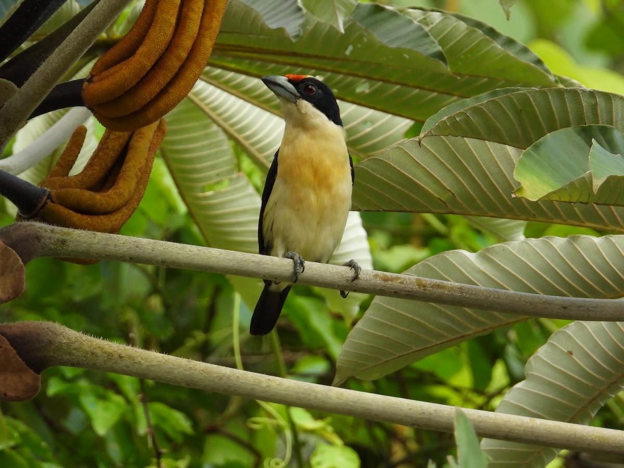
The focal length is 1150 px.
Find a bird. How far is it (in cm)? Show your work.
Pixel: (303, 188)
Opposite edges: (270, 330), (317, 80)
Apparent span = √((317 − 270)² + (330 − 80)²) = 254 px
Real span ≈ 18.0 cm
Distance from the camera = focal length × real span / apparent span = 1150 × 18.0 / 254 = 81.5 cm
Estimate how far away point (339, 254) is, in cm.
81.2
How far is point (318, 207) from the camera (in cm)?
81.0
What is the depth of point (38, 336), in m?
0.503
